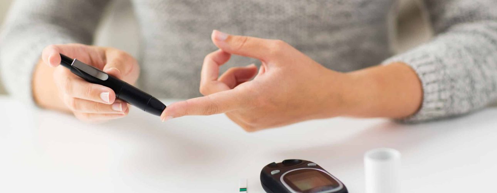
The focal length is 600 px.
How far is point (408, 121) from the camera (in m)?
0.596
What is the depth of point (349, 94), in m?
0.555
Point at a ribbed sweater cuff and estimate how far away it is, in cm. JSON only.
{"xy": [427, 82], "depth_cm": 58.5}
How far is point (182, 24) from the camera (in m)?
0.722
